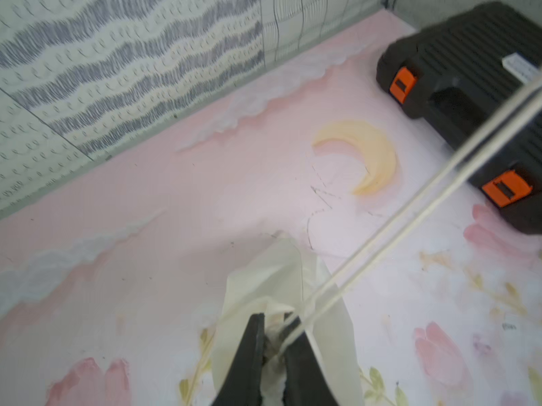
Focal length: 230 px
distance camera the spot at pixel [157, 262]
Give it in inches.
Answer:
About 14.2 inches from the camera.
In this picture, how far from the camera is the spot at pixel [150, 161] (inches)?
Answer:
Roughly 16.9 inches from the viewpoint.
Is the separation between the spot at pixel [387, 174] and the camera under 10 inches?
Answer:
No.
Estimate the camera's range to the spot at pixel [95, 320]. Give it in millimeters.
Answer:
Roughly 334 millimeters from the viewpoint.
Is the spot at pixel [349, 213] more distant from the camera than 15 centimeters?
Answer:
Yes.
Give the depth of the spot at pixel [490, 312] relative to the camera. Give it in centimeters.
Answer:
About 30.8 centimeters.
